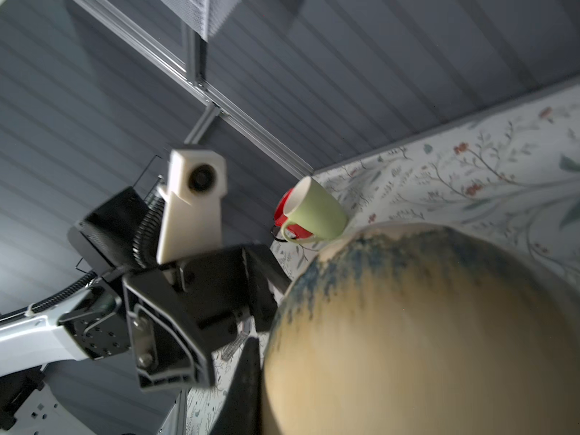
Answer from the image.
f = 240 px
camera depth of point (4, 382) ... 12 in
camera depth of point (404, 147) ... 17 in
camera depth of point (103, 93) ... 26 in
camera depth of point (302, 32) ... 16 in
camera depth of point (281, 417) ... 2 in
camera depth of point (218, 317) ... 7 in
